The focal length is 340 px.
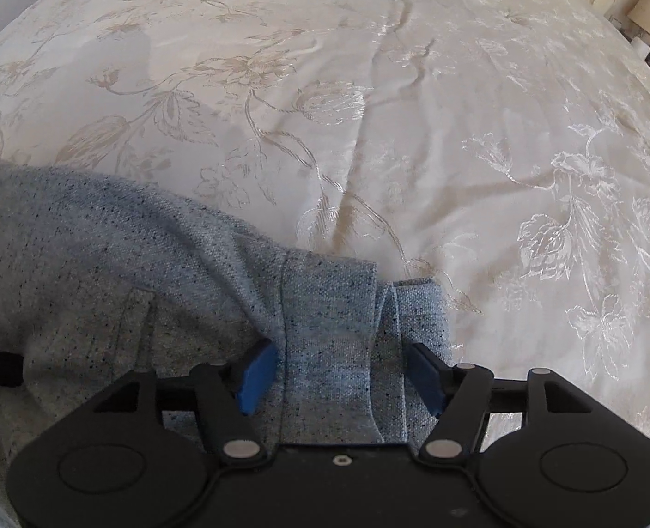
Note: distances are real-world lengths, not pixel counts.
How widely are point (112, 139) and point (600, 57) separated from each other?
2.824 ft

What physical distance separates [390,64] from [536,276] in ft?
0.762

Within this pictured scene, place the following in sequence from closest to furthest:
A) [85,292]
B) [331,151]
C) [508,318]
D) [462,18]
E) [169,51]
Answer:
[85,292]
[508,318]
[331,151]
[169,51]
[462,18]

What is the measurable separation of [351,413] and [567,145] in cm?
33.2

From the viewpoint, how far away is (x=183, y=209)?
144 millimetres

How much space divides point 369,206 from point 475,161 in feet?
0.336

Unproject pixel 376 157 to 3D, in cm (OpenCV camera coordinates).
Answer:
(3.5, -7.4, 22.7)

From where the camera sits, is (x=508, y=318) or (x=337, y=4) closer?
(x=508, y=318)

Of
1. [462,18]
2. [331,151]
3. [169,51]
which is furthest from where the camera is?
[462,18]

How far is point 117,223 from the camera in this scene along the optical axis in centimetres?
13.8

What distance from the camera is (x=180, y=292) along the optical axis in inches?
5.34

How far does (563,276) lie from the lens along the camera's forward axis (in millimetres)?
204

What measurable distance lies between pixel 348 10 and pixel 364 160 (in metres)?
0.279

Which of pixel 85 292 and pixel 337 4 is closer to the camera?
pixel 85 292

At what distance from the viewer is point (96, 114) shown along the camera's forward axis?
225 millimetres

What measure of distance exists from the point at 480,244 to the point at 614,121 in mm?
374

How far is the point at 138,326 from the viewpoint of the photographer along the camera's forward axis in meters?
0.128

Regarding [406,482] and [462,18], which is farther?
[462,18]

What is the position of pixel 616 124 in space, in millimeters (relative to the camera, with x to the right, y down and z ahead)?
(403, -198, 317)

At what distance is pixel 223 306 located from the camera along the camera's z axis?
5.41 inches

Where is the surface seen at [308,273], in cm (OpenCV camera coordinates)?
(-0.7, 0.4, 14.3)

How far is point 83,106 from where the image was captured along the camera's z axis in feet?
0.752

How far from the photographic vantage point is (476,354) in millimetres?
175
